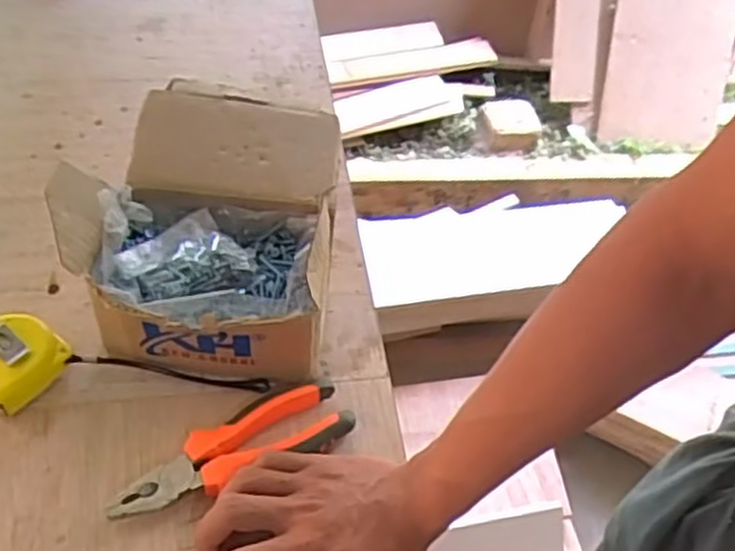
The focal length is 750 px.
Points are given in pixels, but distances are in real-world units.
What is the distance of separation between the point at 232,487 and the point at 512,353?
201 millimetres

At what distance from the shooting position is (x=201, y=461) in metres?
0.519

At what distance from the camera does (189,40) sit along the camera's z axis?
89.3 centimetres

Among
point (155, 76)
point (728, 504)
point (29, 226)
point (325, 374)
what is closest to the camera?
point (728, 504)

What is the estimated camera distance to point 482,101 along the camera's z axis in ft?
9.198

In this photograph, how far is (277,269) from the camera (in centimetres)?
57.6

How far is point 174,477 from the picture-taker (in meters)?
0.513

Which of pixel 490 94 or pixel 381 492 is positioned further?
pixel 490 94

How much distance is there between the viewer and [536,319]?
400 millimetres

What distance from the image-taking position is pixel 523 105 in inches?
107.79

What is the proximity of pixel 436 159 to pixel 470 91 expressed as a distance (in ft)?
1.092

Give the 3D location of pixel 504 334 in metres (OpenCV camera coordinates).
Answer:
(0.303, 0.130, 1.661)

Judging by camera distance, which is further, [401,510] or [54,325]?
[54,325]

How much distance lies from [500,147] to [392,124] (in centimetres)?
40.4

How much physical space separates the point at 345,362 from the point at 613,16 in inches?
89.49

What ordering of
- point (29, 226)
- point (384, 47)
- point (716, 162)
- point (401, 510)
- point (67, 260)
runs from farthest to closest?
point (384, 47)
point (29, 226)
point (67, 260)
point (401, 510)
point (716, 162)

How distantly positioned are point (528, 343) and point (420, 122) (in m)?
2.465

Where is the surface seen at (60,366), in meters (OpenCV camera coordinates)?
(-0.232, 0.069, 0.566)

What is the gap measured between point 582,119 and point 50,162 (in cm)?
230.7

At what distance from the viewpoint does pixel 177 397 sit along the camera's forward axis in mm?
574

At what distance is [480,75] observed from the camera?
112.68 inches

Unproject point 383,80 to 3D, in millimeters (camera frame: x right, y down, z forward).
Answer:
(59, -726, 2788)

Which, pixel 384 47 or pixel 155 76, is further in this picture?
pixel 384 47
